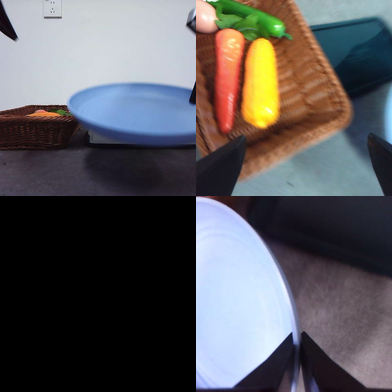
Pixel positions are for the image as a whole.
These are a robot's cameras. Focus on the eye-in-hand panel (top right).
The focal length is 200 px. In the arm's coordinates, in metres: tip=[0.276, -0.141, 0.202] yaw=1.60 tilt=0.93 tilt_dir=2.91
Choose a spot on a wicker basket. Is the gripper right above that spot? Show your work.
Wicker basket: at (308, 96)
Going straight down, the gripper lands at: (264, 176)
Gap right in the picture ≈ 0.054 m
Gap up in the picture ≈ 0.119 m
Picture right, in the arm's axes = (cos(yaw), sin(yaw)) = (cos(1.60), sin(1.60)) = (-0.029, 1.000)
Picture up, in the arm's axes = (-sin(yaw), cos(yaw)) = (-1.000, -0.029)
Move = gap right × picture right + gap up × picture up = 0.054 × (-0.029, 1.000) + 0.119 × (-1.000, -0.029) = (-0.121, 0.051) m
New position = tip + move = (0.276, -0.141) + (-0.121, 0.051) = (0.155, -0.090) m
Distance to move = √((-0.121)² + 0.051²) = 0.131 m
Lined up (within 0.02 m)? 0.131 ≥ 0.02, so no
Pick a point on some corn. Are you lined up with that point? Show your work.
Corn: at (260, 88)
Going straight down, the gripper lands at: (264, 176)
Gap right in the picture ≈ -0.027 m
Gap up in the picture ≈ 0.098 m
Picture right, in the arm's axes = (cos(yaw), sin(yaw)) = (cos(1.60), sin(1.60)) = (-0.029, 1.000)
Picture up, in the arm's axes = (-sin(yaw), cos(yaw)) = (-1.000, -0.029)
Move = gap right × picture right + gap up × picture up = -0.027 × (-0.029, 1.000) + 0.098 × (-1.000, -0.029) = (-0.097, -0.030) m
New position = tip + move = (0.276, -0.141) + (-0.097, -0.030) = (0.179, -0.171) m
Distance to move = √((-0.097)² + (-0.030)²) = 0.102 m
Lined up (within 0.02 m)? 0.102 ≥ 0.02, so no
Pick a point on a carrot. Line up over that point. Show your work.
Carrot: at (227, 74)
Going straight down, the gripper lands at: (264, 176)
Gap right in the picture ≈ -0.071 m
Gap up in the picture ≈ 0.117 m
Picture right, in the arm's axes = (cos(yaw), sin(yaw)) = (cos(1.60), sin(1.60)) = (-0.029, 1.000)
Picture up, in the arm's axes = (-sin(yaw), cos(yaw)) = (-1.000, -0.029)
Move = gap right × picture right + gap up × picture up = -0.071 × (-0.029, 1.000) + 0.117 × (-1.000, -0.029) = (-0.115, -0.074) m
New position = tip + move = (0.276, -0.141) + (-0.115, -0.074) = (0.161, -0.215) m
Distance to move = √((-0.115)² + (-0.074)²) = 0.137 m
Lined up before the move (within 0.02 m)? 0.137 ≥ 0.02, so no
